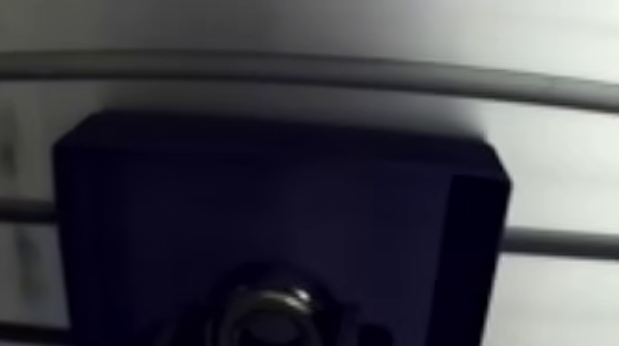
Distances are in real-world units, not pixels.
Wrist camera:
Tell me the distance between point (574, 277) and point (303, 294). Round it. Tell me briefly. Looks like 10 centimeters.
Point (518, 200) or point (463, 164): which one is nearer the camera? Answer in a sentence. Point (463, 164) sits closer.
If you stretched a string from point (456, 31) straight to point (542, 94), how long would it be? Round it. Tell me briefly. Estimated: 4 centimeters.
For this image, determine the depth of point (542, 94). Round it. Tell me briefly. Looks like 21 centimeters.
Which object lies further away from the lens, point (10, 4) or point (303, 294)? Answer in a sentence. Point (10, 4) is farther.
how far is point (10, 4) from point (518, 200) in real life
Round it. Tell me briefly. Straight line: 17 centimeters.
Work out how far point (456, 31) is from the camera's viewpoint. Round it. Answer in a sentence. It's about 20 centimeters away.
What's the distance to point (574, 277) from the camera position? Round it. Tell me briefly. Roughly 23 centimeters.
